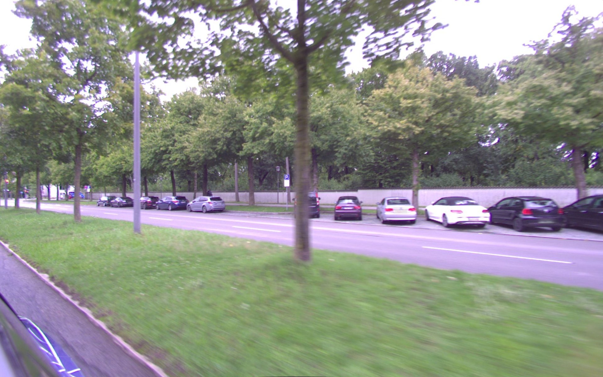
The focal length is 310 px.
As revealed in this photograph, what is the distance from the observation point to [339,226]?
16163mm

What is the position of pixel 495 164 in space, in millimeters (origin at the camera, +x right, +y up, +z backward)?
(18006, 2064, -28416)

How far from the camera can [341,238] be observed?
435 inches

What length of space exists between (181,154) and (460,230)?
25443mm

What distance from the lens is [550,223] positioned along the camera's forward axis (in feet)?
41.2

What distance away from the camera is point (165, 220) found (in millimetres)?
20150

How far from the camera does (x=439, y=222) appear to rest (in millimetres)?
16032

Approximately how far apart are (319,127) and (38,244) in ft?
64.2

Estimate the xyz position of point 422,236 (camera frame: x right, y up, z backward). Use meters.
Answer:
(4.88, -1.85, -12.15)

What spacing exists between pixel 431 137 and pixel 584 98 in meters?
7.55

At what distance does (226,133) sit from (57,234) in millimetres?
17696

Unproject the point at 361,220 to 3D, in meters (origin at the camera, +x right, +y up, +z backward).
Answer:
(3.79, -1.91, -18.48)

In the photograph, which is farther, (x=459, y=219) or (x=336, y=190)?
(x=336, y=190)

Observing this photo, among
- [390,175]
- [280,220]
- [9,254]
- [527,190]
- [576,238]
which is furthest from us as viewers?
[390,175]

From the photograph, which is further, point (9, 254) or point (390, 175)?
point (390, 175)

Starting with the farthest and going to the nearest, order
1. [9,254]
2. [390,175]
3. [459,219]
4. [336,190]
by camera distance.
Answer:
1. [336,190]
2. [390,175]
3. [459,219]
4. [9,254]

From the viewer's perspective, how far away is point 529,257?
7712 millimetres

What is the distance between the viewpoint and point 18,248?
26.6ft

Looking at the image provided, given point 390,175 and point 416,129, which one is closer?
point 416,129

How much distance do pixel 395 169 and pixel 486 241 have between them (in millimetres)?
24571

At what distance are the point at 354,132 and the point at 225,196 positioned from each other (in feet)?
110

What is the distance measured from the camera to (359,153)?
2553cm

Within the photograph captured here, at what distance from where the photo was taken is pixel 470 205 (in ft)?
47.0
